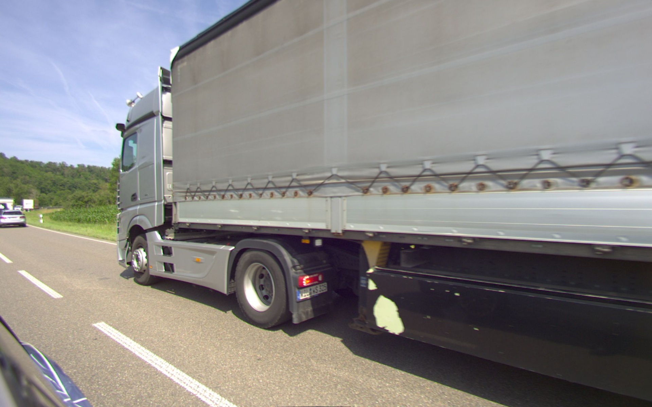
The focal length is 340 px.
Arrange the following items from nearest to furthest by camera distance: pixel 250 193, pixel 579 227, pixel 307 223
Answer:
pixel 579 227
pixel 307 223
pixel 250 193

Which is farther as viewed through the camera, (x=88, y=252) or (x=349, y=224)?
(x=88, y=252)

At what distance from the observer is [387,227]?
9.46ft

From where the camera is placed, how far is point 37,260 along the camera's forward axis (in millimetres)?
10161

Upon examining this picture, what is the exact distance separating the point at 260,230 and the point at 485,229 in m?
4.47

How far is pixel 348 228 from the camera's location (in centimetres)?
331

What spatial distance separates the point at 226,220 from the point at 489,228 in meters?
3.22

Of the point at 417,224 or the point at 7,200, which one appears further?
the point at 7,200

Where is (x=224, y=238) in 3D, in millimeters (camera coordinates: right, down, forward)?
(-1583, 587, 5587)

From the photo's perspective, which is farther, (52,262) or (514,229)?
(52,262)

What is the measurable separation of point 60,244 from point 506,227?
18231 mm

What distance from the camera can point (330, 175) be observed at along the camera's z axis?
334 centimetres

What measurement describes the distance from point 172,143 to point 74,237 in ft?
56.0

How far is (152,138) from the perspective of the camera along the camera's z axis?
20.1 ft

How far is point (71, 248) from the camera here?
1320 centimetres

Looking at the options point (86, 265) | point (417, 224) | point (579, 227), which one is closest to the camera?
point (579, 227)

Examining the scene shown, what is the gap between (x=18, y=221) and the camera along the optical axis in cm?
2662

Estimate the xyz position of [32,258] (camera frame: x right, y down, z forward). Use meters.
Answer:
(-9.14, 1.72, 10.72)

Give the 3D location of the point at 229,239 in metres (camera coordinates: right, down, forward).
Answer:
(-1.53, 0.60, 5.63)

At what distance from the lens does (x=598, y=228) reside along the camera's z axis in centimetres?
205

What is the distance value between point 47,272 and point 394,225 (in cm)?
909

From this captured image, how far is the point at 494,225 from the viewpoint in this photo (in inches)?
93.7

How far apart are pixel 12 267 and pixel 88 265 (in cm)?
183
